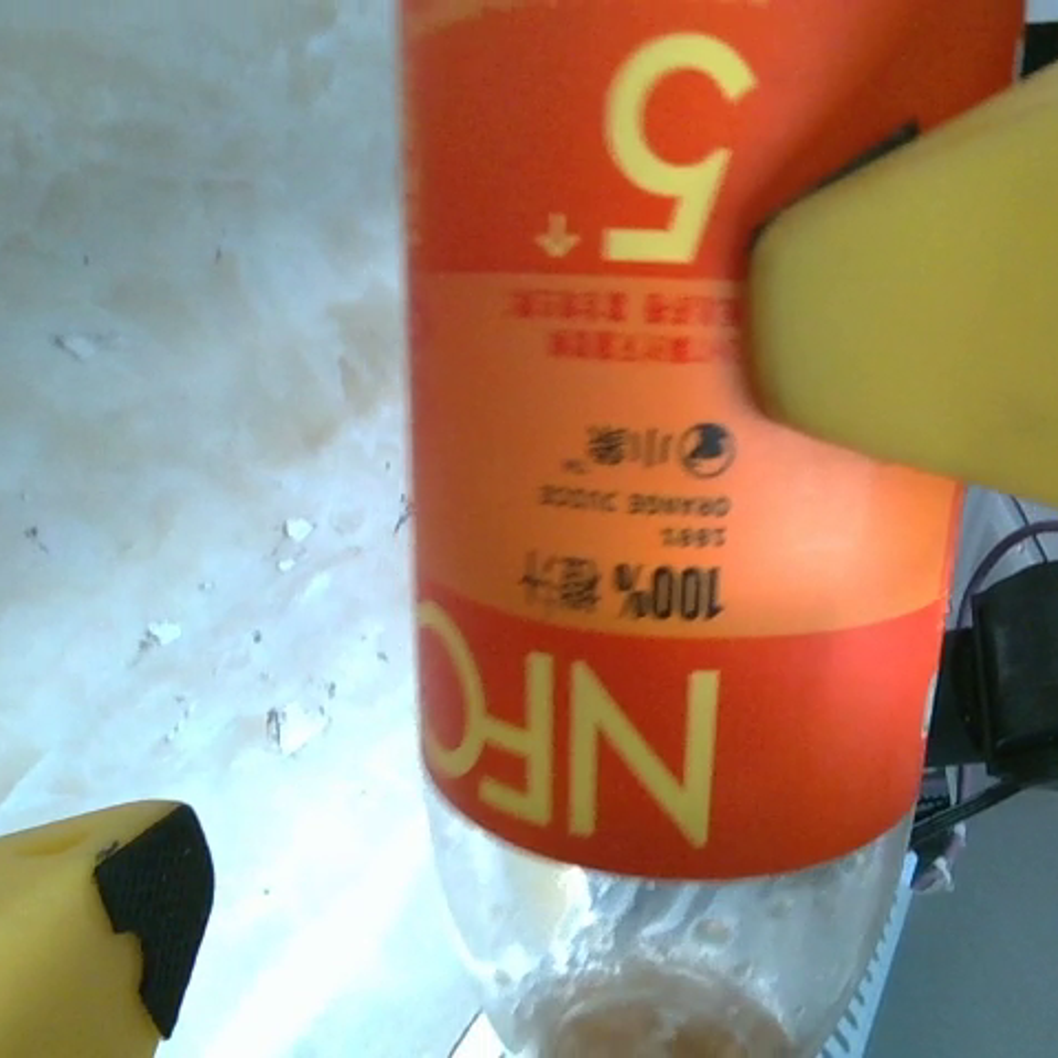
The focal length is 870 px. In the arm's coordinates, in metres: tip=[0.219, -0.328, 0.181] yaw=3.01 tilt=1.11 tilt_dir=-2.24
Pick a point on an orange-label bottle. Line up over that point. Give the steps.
Orange-label bottle: pixel (682, 600)
Where the gripper would land: (127, 884)
Offset right in the image ≈ -0.020 m, after correcting for the viewing angle (in raw pixels, the point is right of the landing spot)
Offset up in the image ≈ 0.016 m
Image right, in the arm's axes = (cos(yaw), sin(yaw)) = (cos(3.01), sin(3.01)) = (-0.991, 0.131)
Image up, in the arm's axes = (-sin(yaw), cos(yaw)) = (-0.131, -0.991)
Move = offset right × image right + offset up × image up = -0.020 × (-0.991, 0.131) + 0.016 × (-0.131, -0.991) = (0.018, -0.018) m
Target = tip + move = (0.219, -0.328) + (0.018, -0.018) = (0.237, -0.346) m
Length of the move = √(0.018² + (-0.018)²) = 0.025 m
Already lined up (within 0.02 m)? 0.025 ≥ 0.02, so no
